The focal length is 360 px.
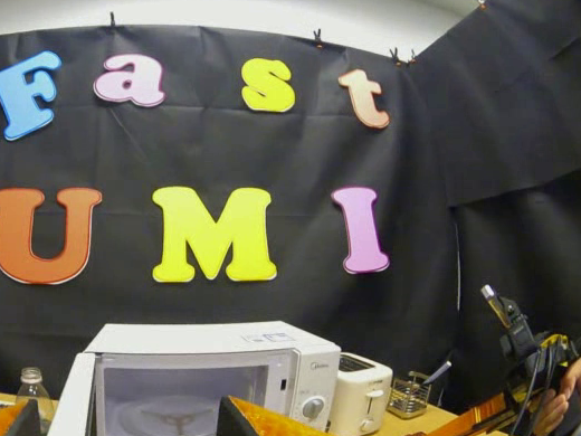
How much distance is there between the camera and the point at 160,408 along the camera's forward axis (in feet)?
1.707

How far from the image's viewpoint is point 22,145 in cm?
75.5

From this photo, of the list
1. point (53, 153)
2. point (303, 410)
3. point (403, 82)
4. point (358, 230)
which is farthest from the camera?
point (403, 82)

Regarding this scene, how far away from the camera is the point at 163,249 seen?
877mm

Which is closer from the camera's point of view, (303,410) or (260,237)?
(303,410)

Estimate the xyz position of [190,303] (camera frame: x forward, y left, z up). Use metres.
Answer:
(0.874, 0.251, -0.252)

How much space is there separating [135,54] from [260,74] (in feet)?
1.378

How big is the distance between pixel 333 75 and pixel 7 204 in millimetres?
1204

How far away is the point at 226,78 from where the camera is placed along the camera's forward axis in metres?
1.078

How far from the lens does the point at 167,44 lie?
3.370ft

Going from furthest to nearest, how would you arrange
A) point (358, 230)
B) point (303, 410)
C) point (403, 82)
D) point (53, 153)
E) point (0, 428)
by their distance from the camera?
point (403, 82)
point (358, 230)
point (53, 153)
point (303, 410)
point (0, 428)

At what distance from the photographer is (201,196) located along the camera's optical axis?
3.148ft

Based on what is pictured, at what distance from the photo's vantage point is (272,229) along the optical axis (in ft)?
3.325

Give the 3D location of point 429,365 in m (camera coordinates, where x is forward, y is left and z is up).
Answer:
(1.081, -0.533, -0.521)

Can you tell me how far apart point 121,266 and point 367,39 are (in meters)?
1.493

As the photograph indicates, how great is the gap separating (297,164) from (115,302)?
69.8cm

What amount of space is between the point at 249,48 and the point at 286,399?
3.910ft

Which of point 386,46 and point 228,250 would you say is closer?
point 228,250

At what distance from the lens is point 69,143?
2.698ft

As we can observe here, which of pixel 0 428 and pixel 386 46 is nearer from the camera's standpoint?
pixel 0 428

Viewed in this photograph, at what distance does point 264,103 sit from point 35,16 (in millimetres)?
942

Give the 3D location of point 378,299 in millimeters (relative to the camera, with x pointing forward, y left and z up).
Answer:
(1090, -293, -270)

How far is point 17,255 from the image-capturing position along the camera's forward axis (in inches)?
26.97
